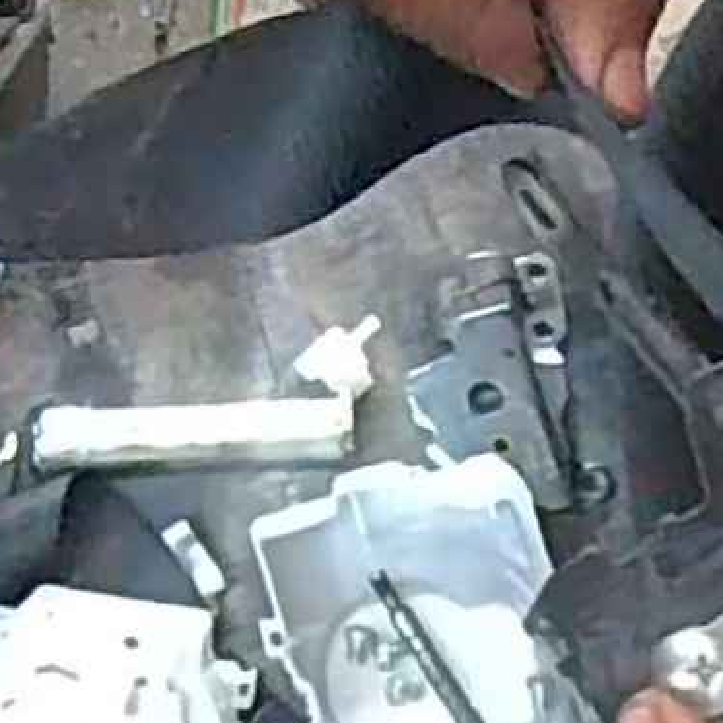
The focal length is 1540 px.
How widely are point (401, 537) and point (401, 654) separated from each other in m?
0.034

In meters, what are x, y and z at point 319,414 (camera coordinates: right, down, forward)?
(-0.013, 0.016, 0.462)

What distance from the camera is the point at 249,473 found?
1.543 feet

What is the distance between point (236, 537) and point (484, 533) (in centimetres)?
7.5

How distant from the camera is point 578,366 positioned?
480mm

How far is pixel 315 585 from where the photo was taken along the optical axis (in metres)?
0.463

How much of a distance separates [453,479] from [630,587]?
0.696ft

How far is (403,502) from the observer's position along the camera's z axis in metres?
0.462

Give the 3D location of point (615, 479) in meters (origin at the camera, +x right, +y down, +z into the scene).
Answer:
(0.076, 0.035, 0.472)

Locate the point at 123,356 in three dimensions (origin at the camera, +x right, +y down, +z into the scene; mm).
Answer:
(-74, -2, 478)

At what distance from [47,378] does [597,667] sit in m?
0.270

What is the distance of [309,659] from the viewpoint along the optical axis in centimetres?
45.3

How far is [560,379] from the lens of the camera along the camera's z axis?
0.474 metres

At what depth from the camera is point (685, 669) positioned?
9.37 inches

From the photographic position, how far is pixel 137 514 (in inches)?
18.14

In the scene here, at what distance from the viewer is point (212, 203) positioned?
31.2 cm
